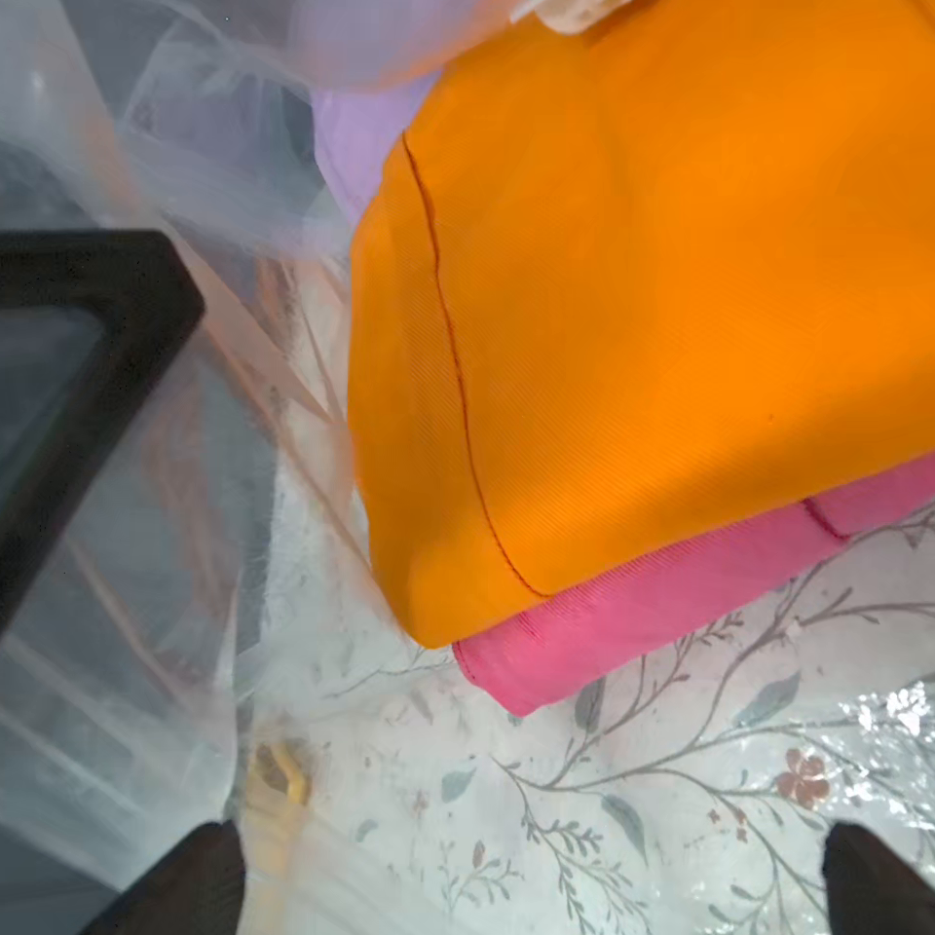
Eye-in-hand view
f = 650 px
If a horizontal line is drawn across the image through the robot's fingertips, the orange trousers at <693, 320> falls above it.
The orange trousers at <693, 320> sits 11.3 cm from the gripper's fingertips.
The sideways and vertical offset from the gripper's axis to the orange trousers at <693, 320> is 3.5 cm to the right and 5.2 cm up.
